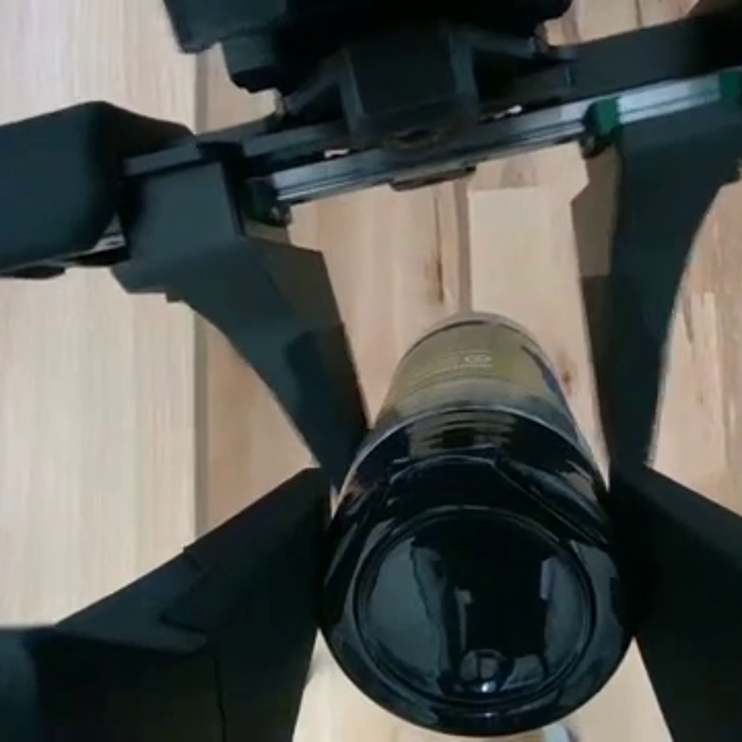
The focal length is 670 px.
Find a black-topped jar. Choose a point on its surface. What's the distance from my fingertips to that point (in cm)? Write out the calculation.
Where the fingertips would meet: pixel (477, 494), depth ≈ 11.0 cm
Black-topped jar: pixel (477, 609), depth ≈ 8.7 cm
Ahead = object depth - fingertip depth = 8.7 - 11.0 = -2.3 cm
Right of the fingertips ≈ -0.2 cm
Down from the fingertips ≈ 1.1 cm
Straight-line distance = √(ahead² + right² + down²) = √((-2.3)² + (-0.2)² + 1.1²) = 2.6 cm
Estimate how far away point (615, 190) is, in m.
0.12
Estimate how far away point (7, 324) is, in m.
0.25
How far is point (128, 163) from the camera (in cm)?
12.3
